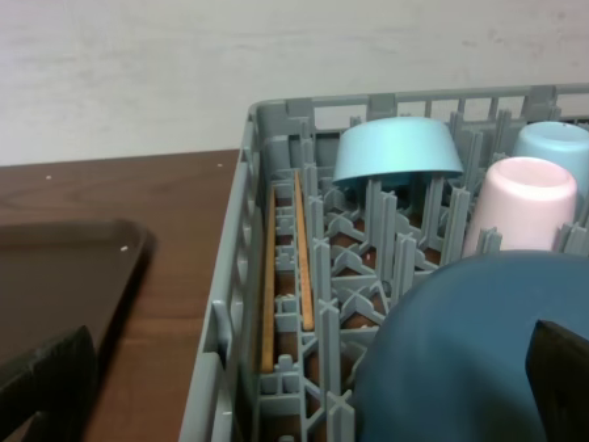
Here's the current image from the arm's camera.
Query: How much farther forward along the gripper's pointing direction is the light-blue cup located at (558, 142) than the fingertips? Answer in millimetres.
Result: Roughly 248 mm.
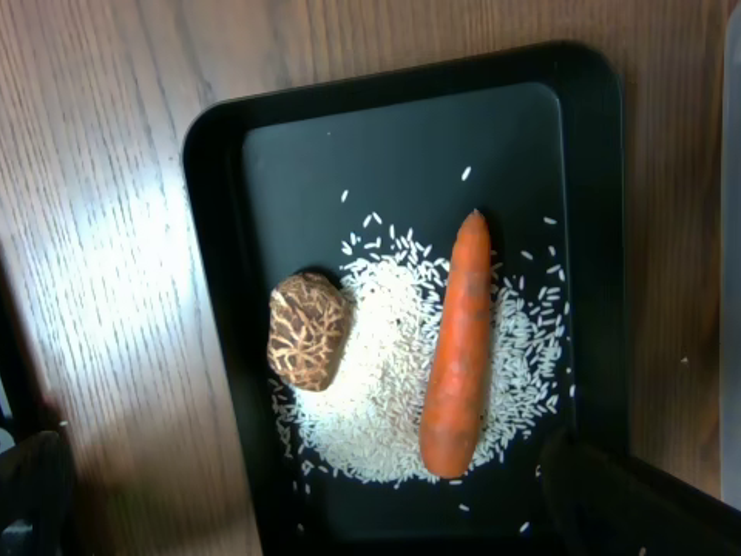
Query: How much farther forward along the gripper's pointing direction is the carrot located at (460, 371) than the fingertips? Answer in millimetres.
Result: Roughly 131 mm.
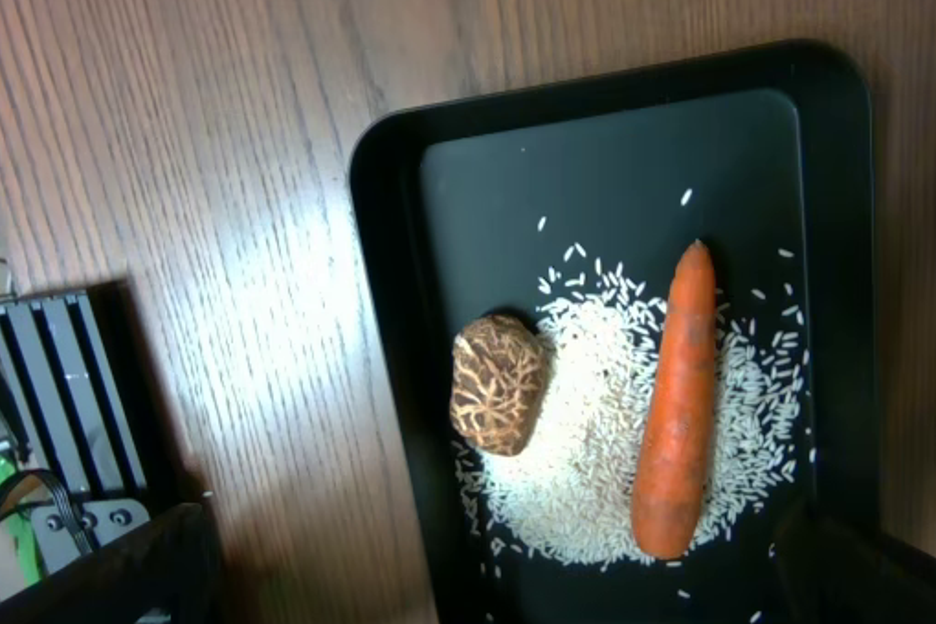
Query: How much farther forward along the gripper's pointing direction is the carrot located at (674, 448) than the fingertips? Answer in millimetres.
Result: Roughly 129 mm.
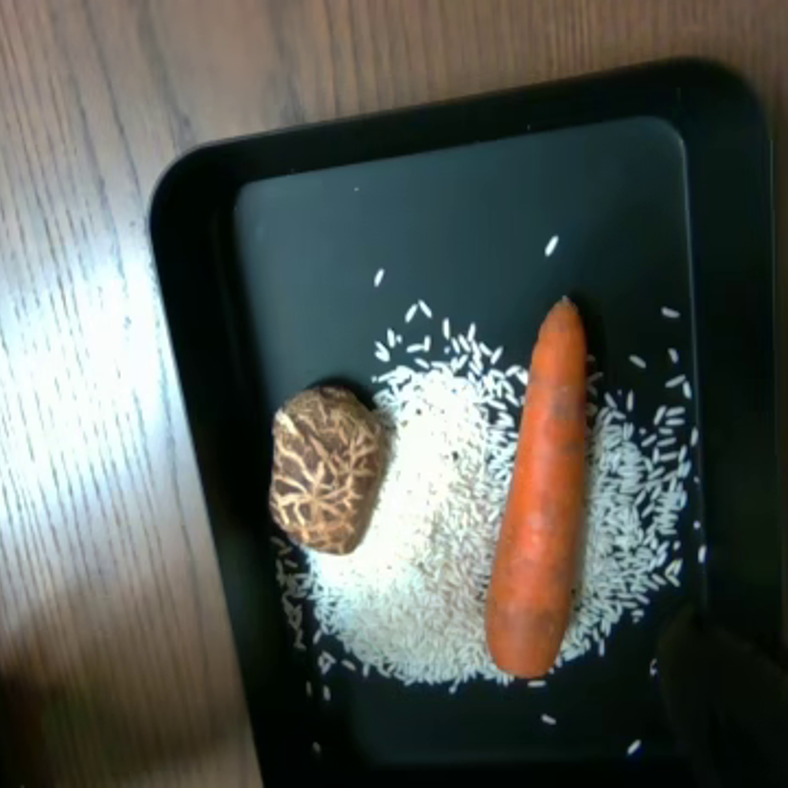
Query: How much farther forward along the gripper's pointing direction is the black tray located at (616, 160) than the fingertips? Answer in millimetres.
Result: Roughly 177 mm.
